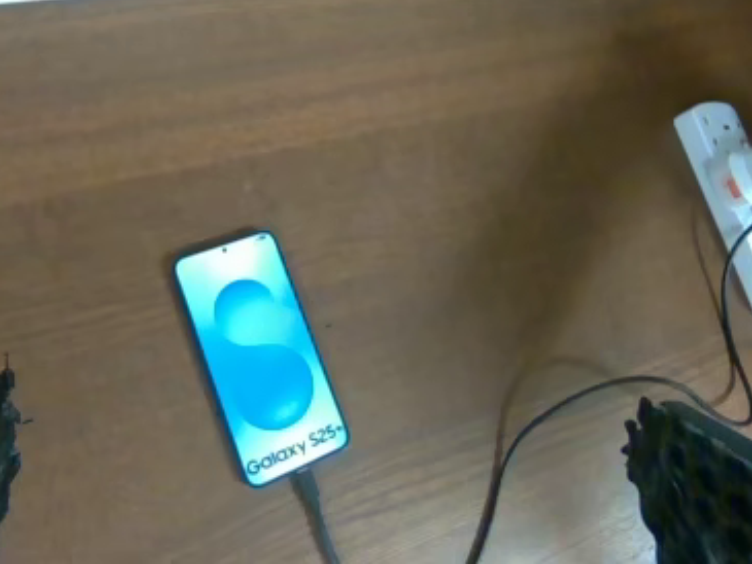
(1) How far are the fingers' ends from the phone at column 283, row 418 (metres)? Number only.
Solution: 0.367
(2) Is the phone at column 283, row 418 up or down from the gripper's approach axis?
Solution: down
